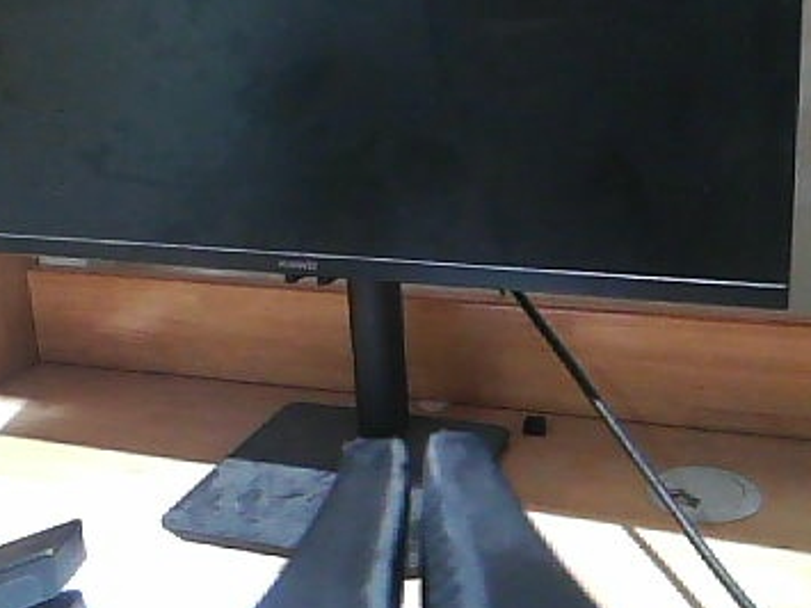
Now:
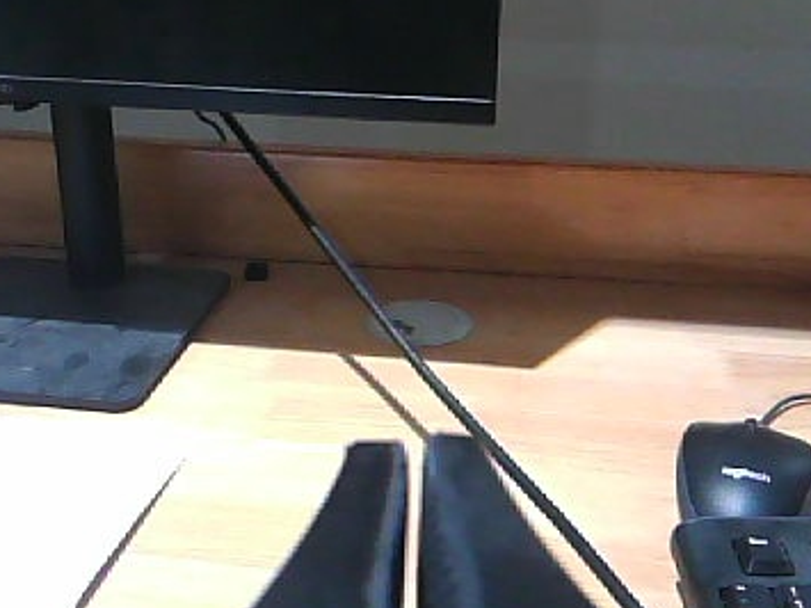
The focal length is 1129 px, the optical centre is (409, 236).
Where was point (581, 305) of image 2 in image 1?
out of view
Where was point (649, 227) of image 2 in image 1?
out of view
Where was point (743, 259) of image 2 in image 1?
out of view
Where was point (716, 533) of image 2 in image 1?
out of view
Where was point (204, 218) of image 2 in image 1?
[484, 369]
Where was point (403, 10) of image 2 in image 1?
[691, 196]
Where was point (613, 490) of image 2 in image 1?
out of view
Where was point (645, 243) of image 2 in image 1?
out of view
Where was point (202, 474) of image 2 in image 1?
out of view
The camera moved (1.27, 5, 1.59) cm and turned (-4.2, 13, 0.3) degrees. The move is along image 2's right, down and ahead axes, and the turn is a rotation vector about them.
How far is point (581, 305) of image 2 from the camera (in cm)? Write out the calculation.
In image 1: out of view, so can't triangulate
Depth by eye ≈ 73.3 cm
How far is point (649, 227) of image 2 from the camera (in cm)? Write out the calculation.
In image 1: out of view, so can't triangulate
Depth by eye ≈ 75.6 cm
